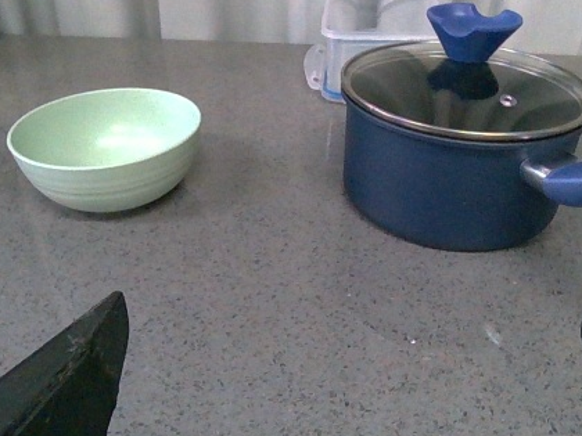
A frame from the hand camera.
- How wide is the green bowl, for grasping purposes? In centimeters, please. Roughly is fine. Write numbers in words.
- Twelve centimetres
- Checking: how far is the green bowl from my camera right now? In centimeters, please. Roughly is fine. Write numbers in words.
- Forty-five centimetres
